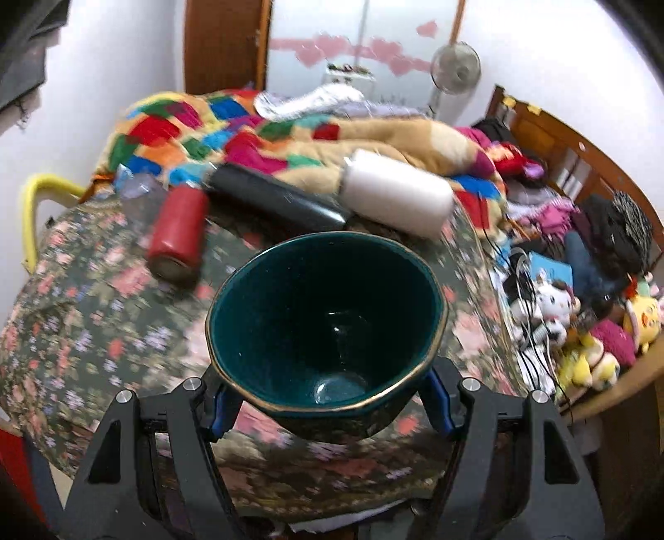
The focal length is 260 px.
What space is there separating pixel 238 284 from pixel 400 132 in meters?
0.692

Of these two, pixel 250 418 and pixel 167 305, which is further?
pixel 167 305

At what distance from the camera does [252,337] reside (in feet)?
0.306

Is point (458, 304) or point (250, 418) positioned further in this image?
point (458, 304)

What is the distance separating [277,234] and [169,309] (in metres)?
0.154

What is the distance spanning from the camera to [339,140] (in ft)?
2.234

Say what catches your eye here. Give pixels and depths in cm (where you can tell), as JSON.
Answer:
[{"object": "white bottle", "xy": [399, 195], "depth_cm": 28.3}, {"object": "dark green cup", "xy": [328, 332], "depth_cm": 12.6}, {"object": "floral cloth", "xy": [104, 324]}, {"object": "red bottle", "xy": [179, 229], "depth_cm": 22.5}, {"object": "black bottle", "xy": [278, 200], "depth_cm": 25.9}]

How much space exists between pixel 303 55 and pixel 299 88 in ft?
0.973

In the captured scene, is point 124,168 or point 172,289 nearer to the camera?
point 172,289

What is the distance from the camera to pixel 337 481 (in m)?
0.165

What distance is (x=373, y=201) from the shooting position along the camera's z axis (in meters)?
0.296

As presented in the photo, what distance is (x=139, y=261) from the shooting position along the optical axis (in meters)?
0.260

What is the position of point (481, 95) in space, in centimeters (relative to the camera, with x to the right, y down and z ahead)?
(107.1, -123.6, 128.0)

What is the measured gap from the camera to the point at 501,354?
30.2 cm

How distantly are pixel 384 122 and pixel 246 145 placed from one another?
391 millimetres

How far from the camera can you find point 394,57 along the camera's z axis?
1499mm

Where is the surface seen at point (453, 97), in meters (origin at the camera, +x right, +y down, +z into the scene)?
(1.016, -1.419, 1.605)

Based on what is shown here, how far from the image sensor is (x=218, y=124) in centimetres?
73.2
